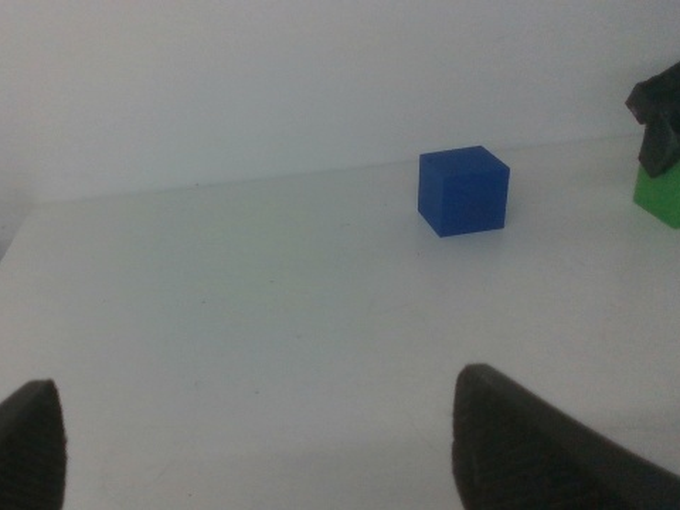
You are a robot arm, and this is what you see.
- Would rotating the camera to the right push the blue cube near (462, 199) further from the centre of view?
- no
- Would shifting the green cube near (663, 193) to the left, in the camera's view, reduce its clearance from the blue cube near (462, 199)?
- yes
